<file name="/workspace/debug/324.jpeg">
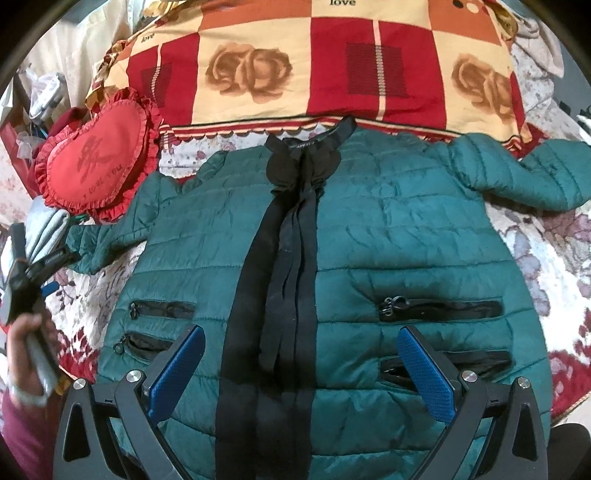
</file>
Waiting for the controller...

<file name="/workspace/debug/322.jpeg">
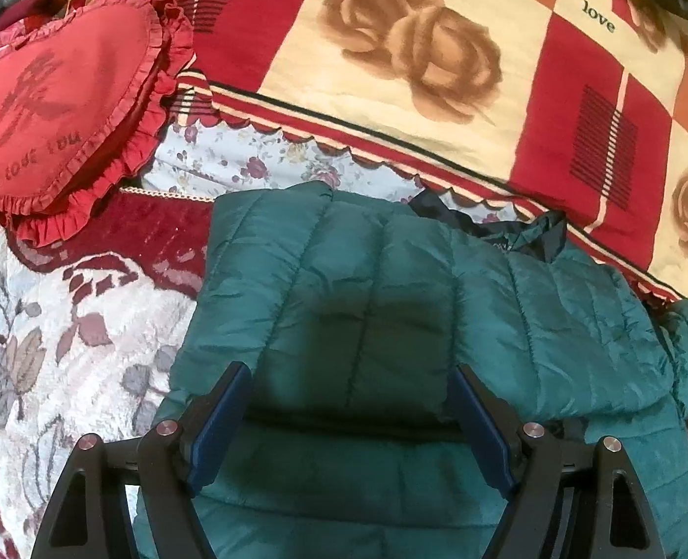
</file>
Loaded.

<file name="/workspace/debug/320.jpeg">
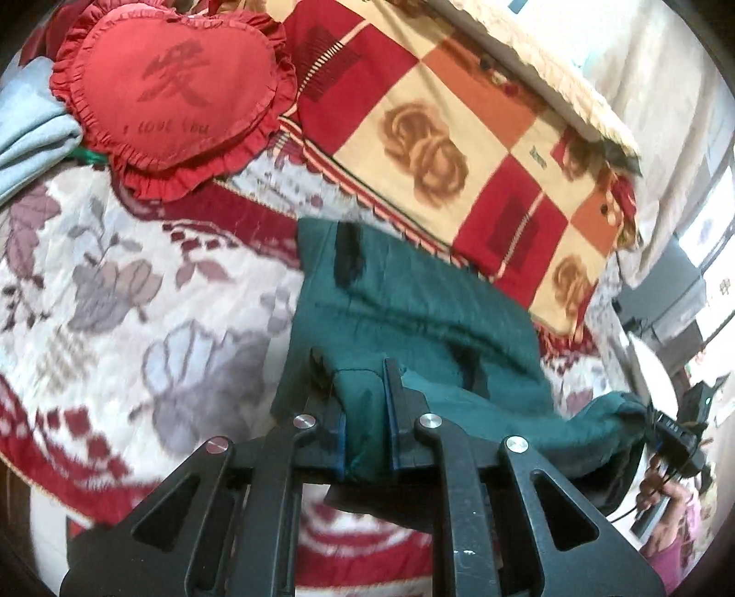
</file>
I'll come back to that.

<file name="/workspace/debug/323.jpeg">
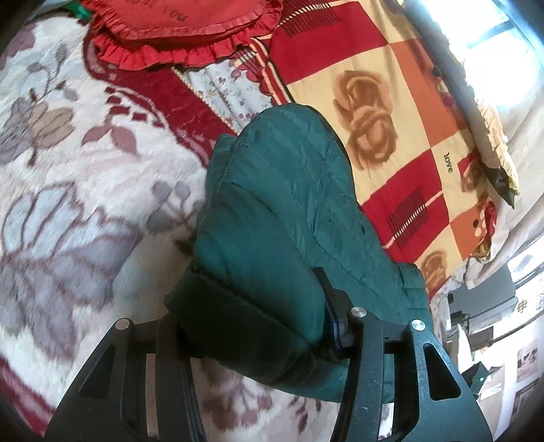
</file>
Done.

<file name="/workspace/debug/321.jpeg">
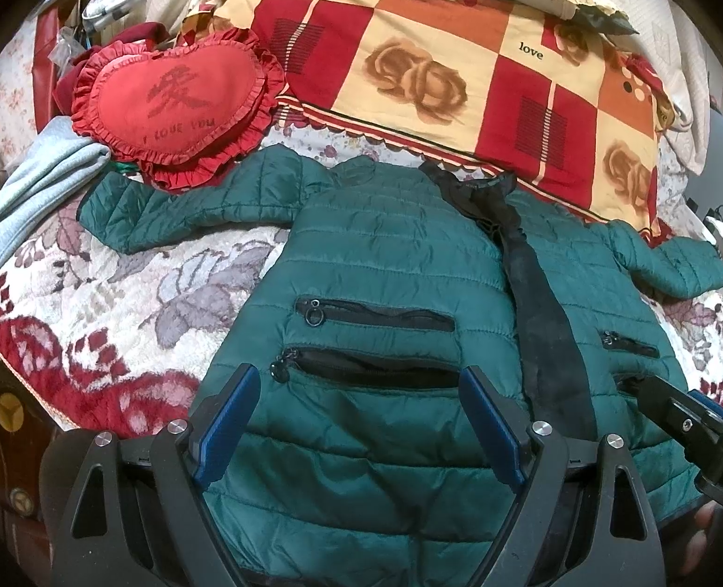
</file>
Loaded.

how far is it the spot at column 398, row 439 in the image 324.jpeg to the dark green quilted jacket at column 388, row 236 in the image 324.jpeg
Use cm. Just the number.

16.4

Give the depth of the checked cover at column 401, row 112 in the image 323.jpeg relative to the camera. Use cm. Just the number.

34.4

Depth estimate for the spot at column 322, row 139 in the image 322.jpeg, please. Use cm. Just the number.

27.9

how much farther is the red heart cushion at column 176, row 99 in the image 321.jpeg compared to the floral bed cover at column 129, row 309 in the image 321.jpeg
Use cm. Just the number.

11.7

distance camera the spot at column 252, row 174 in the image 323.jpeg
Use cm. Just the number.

12.2

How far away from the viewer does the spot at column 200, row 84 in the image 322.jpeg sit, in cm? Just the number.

26.9

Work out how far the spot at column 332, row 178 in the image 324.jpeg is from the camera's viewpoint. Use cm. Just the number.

27.1

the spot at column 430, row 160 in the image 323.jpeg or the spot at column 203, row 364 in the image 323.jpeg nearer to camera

spot at column 203, row 364 in the image 323.jpeg

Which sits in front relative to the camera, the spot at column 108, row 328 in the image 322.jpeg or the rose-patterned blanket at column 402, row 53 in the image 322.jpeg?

spot at column 108, row 328 in the image 322.jpeg

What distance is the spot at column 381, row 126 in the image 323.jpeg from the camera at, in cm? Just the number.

36.1

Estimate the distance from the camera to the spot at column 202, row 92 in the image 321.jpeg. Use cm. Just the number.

37.4

